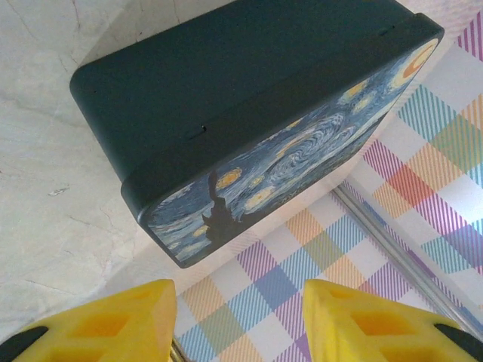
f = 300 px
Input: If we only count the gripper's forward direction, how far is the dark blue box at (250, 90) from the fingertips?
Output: About 6.0 centimetres.
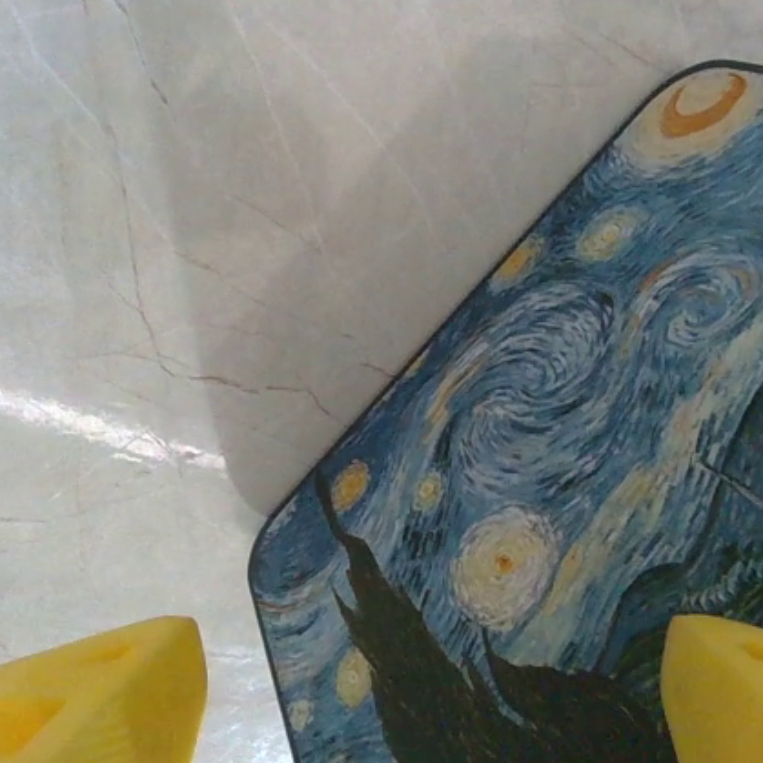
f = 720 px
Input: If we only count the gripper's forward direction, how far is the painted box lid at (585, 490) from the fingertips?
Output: About 3.6 centimetres.
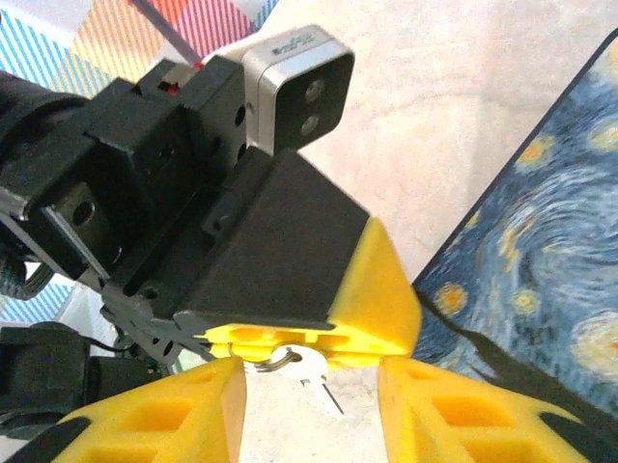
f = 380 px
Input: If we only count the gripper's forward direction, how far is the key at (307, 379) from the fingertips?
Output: About 2.4 centimetres.
